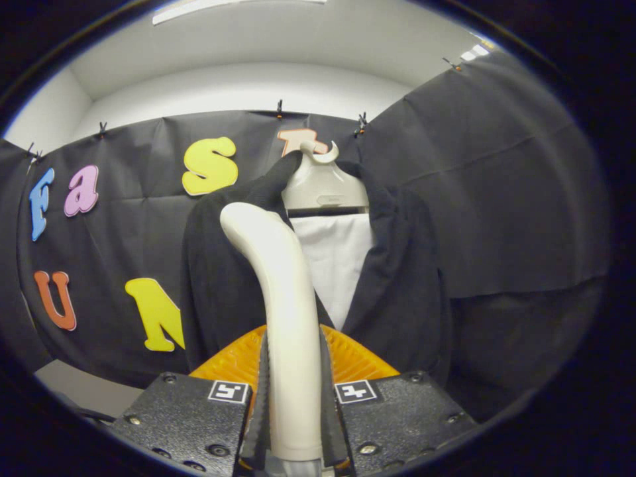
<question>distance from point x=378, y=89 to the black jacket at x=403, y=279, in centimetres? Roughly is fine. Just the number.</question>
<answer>157</answer>
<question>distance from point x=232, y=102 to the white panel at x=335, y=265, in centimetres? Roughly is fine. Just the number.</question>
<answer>96</answer>
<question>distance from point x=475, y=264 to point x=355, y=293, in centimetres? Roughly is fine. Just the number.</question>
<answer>37</answer>
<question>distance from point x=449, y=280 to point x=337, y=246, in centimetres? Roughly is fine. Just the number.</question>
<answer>40</answer>
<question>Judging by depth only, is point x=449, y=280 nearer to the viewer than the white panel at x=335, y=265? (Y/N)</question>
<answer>N</answer>
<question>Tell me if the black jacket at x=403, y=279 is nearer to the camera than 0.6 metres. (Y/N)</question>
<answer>Y</answer>
